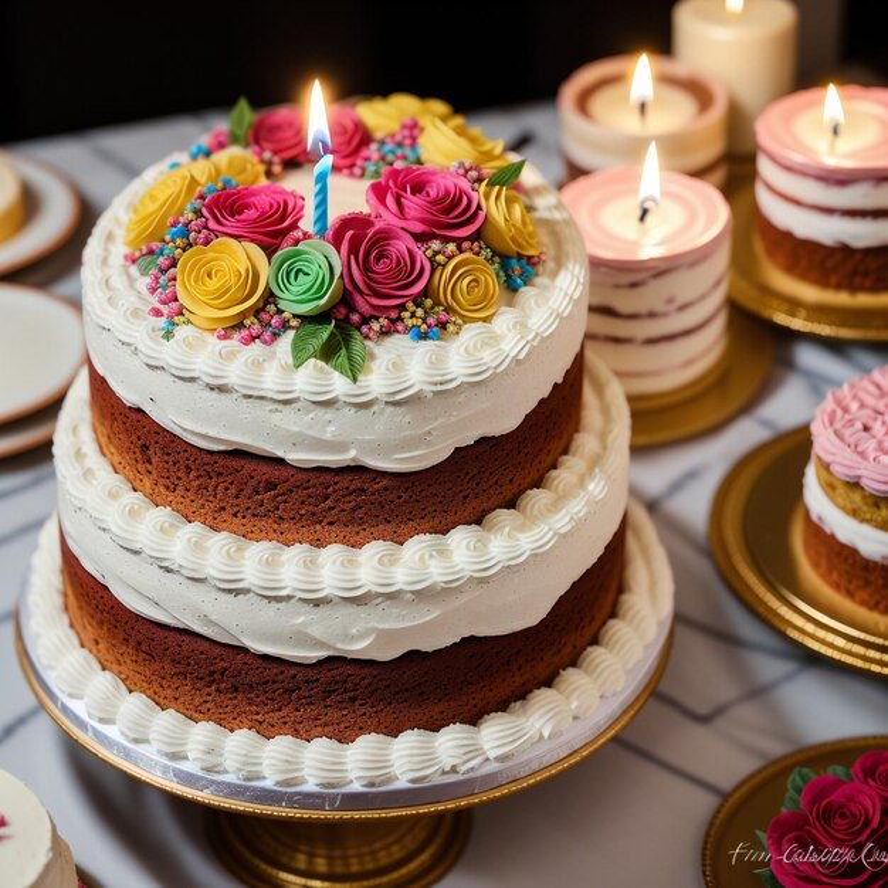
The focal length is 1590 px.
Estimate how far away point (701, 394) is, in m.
2.510
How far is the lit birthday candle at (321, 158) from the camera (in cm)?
173.1
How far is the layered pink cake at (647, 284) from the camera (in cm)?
240.8
